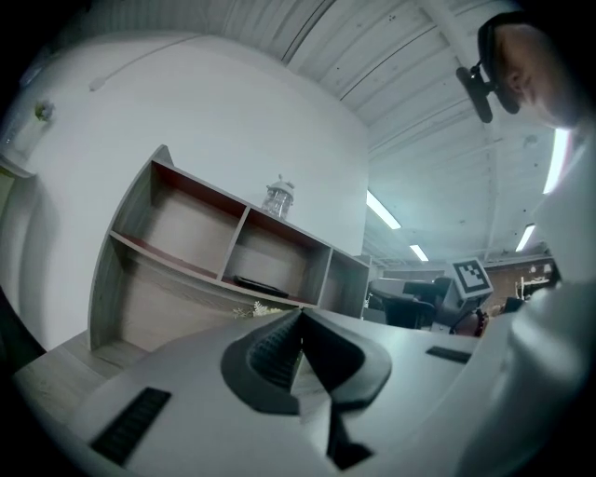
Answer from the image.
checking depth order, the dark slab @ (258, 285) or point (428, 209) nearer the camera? The dark slab @ (258, 285).
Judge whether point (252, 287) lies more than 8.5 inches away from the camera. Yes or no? Yes.
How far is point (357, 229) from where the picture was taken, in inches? Approx. 31.8 inches.
